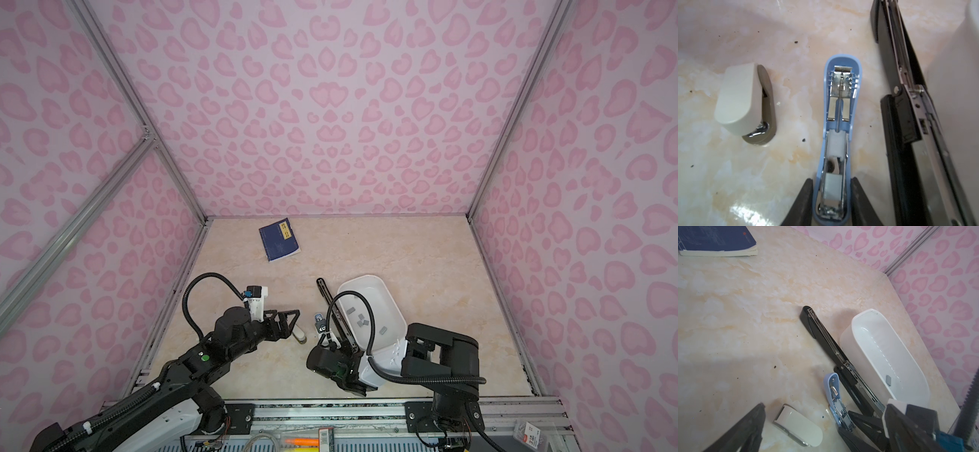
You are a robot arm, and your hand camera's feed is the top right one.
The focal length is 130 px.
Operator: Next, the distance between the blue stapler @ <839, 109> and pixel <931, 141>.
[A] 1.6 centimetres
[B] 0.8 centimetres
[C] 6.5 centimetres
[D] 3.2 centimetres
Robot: C
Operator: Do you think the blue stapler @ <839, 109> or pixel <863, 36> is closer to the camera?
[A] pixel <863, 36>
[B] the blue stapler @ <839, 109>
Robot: B
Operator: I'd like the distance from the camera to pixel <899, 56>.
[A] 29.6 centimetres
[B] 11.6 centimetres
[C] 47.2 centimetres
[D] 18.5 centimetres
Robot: B
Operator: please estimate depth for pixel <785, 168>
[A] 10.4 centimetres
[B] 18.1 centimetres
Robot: A
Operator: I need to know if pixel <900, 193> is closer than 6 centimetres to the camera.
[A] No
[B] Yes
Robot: A
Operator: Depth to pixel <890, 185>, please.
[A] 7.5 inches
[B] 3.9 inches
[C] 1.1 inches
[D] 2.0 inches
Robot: B
